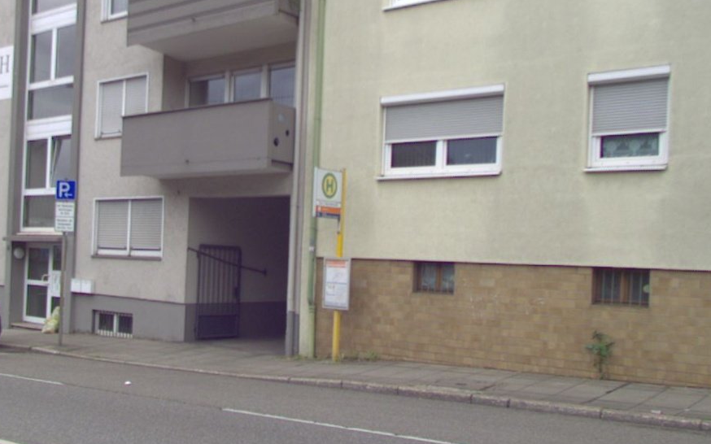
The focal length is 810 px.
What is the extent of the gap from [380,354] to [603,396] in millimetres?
4167

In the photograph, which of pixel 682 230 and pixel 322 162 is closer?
pixel 682 230

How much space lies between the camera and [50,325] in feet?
62.1

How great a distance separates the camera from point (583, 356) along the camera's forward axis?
40.7ft

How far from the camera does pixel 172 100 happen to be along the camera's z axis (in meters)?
17.8

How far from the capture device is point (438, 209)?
13736 millimetres

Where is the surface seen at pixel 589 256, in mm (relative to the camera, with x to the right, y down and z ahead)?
(3309, 501, 12401)

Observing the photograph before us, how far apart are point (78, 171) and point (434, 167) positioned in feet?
30.9

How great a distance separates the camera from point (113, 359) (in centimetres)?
1514

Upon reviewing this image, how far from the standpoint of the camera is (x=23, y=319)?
2051 cm

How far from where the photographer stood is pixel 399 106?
1440 centimetres

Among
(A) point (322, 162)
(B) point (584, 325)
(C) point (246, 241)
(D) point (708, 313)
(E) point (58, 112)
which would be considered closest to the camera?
(D) point (708, 313)

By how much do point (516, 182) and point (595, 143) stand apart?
1.23 m

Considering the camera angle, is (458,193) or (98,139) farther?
(98,139)

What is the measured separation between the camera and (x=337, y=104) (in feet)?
49.0

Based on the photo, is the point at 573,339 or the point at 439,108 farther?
the point at 439,108

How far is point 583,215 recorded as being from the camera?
491 inches

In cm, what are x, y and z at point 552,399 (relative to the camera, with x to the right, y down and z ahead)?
(244, 219, 1071)

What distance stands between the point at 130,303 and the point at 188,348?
7.33ft

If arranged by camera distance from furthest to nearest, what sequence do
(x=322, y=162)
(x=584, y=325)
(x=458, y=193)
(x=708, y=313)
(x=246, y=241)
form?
(x=246, y=241) → (x=322, y=162) → (x=458, y=193) → (x=584, y=325) → (x=708, y=313)

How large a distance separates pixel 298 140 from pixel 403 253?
304 cm

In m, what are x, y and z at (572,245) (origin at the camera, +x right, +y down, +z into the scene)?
(3.11, 0.35, 12.55)

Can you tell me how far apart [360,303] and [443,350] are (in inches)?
68.1
